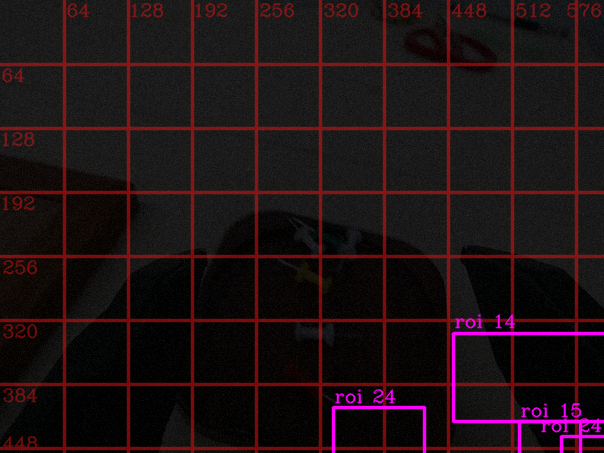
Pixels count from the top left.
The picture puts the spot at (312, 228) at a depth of 17 cm.
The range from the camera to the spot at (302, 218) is 18 cm.
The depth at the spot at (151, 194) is 19 cm.
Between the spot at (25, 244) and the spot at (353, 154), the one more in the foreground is the spot at (25, 244).
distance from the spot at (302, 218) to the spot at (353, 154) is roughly 7 cm
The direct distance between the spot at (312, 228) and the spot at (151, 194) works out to 8 cm.
